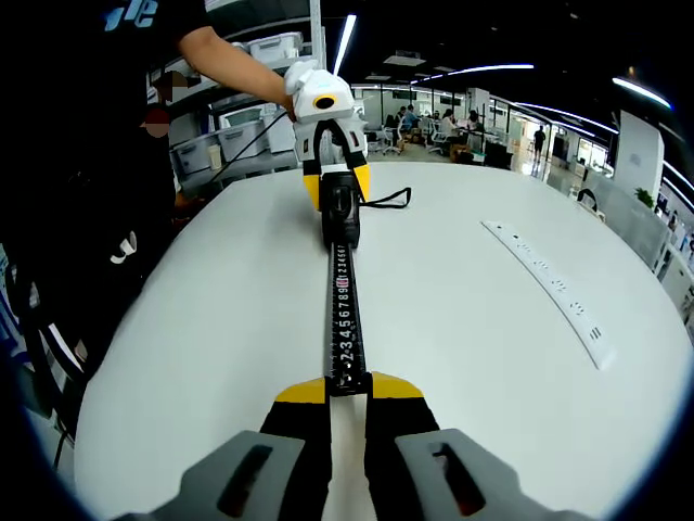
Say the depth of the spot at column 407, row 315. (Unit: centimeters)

19.6 centimeters.

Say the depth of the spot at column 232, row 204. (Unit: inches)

18.1 inches.

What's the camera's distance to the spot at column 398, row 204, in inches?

15.3 inches.

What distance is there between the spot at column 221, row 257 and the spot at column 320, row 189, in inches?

6.5 inches.

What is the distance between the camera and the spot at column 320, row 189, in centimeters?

27.3 centimeters.

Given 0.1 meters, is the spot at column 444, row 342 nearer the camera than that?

Nope.

